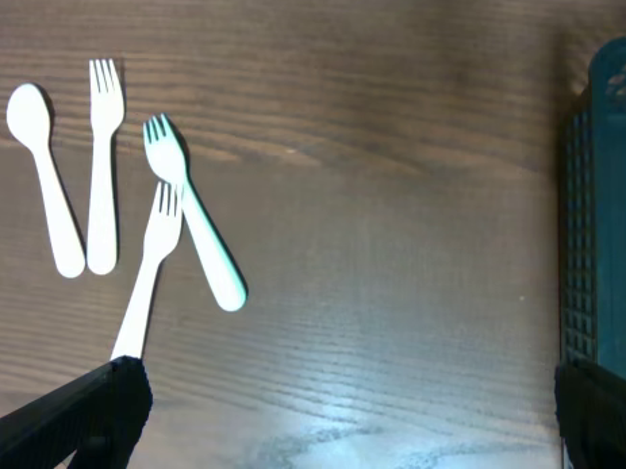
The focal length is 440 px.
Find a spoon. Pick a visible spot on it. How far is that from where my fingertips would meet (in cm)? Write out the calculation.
Where the fingertips would meet: at (341, 382), depth ≈ 9.5 cm
Spoon: at (29, 125), depth ≈ 34.6 cm
Forward = object depth - fingertip depth = 34.6 - 9.5 = 25.1 cm
Right of the fingertips ≈ -25.2 cm
Down from the fingertips ≈ -11.5 cm
Straight-line distance = sqrt(forward^2 + right^2 + down^2) = sqrt(25.1^2 + (-25.2)^2 + (-11.5)^2) = 37.4 cm
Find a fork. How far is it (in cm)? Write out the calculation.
Position in the image: (107, 97)
Opposite edges: (104, 273), (107, 60)
Apparent span = sqrt((107 - 104)^2 + (273 - 60)^2) = 213 px
Physical span ≈ 16.9 cm
Distance = focal length * physical span / apparent span = 440 * 16.9 / 213 = 34.9 cm
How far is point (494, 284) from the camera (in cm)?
30.6
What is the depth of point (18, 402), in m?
0.334
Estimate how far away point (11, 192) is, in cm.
34.7
